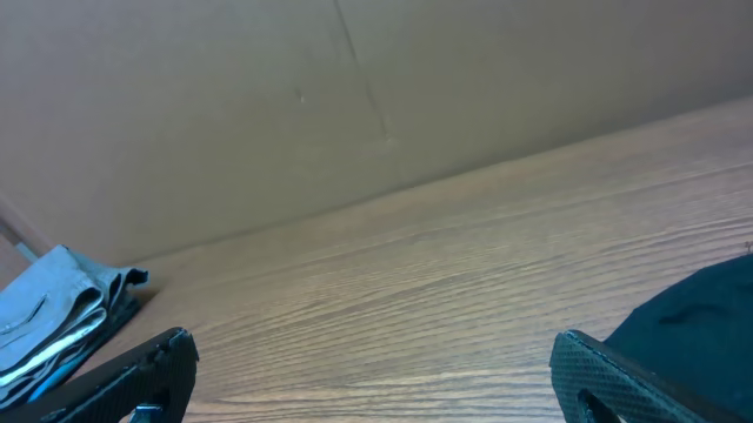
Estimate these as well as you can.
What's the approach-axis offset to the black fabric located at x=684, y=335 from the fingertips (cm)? ~12.2cm
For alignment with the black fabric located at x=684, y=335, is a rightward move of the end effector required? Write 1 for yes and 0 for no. 1
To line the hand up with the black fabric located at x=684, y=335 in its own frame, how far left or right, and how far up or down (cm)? right 20.5cm; down 10.8cm
